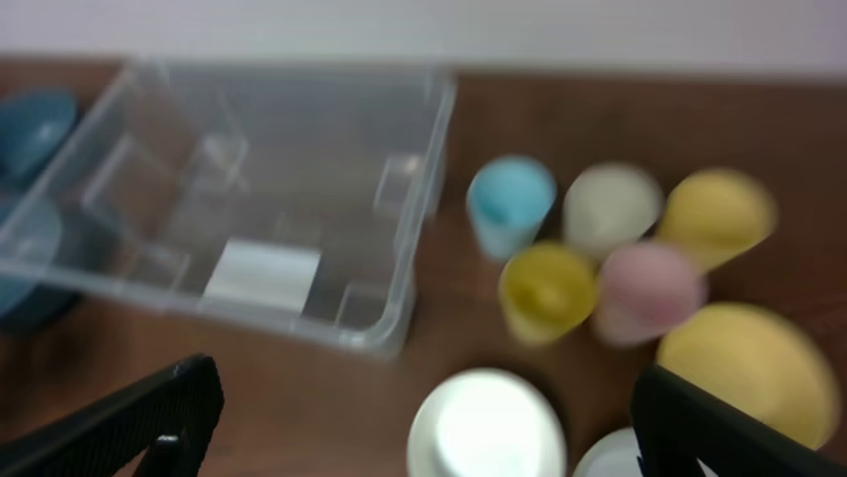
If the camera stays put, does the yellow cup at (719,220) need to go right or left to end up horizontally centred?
Left
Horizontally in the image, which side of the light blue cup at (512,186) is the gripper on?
Left
